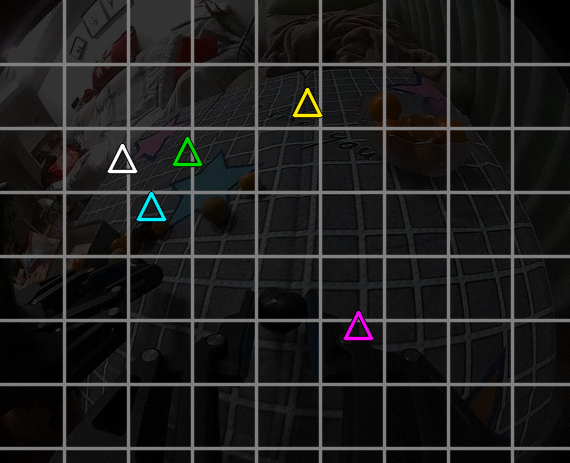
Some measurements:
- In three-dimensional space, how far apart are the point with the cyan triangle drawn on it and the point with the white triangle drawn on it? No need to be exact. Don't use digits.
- thirty-five centimetres
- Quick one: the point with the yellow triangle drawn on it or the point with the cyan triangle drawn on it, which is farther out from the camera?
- the point with the yellow triangle drawn on it
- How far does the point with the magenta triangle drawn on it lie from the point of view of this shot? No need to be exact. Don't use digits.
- thirteen centimetres
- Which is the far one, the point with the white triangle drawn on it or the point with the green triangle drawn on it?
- the point with the white triangle drawn on it
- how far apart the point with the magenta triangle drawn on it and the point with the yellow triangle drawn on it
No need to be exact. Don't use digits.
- thirty-three centimetres
